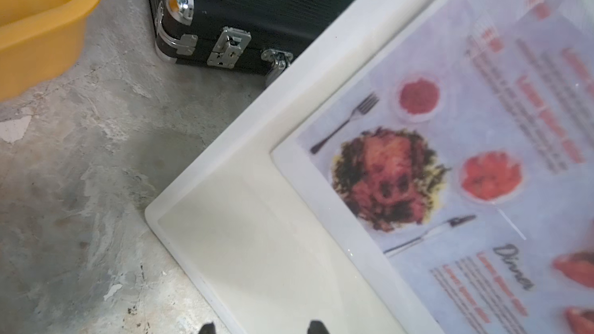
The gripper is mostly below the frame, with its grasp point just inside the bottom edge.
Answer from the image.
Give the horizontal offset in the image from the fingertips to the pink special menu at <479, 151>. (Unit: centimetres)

7 centimetres right

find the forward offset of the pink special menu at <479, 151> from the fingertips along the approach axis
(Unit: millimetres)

16 millimetres

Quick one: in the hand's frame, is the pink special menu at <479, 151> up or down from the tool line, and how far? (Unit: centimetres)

6 centimetres up

